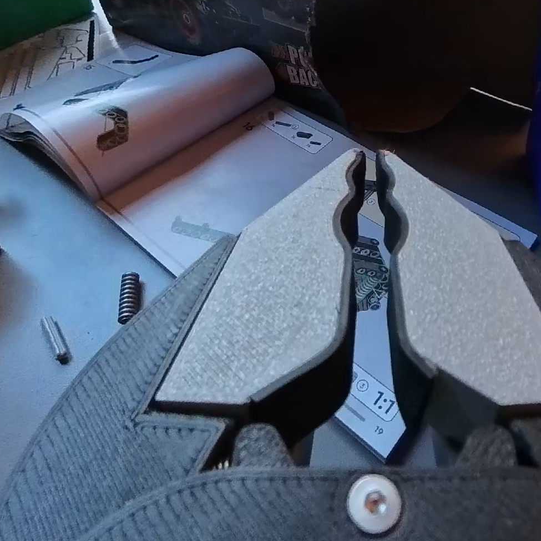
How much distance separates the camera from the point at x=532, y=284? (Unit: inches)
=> Close to 3.0 inches.
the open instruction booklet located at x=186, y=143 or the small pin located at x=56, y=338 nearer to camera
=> Closer: the small pin
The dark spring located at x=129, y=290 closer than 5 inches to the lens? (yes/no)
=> no
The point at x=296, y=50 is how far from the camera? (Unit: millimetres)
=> Depth: 253 millimetres.
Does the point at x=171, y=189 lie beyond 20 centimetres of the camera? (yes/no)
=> yes
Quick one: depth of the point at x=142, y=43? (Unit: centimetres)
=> I'd say 37.3 centimetres.
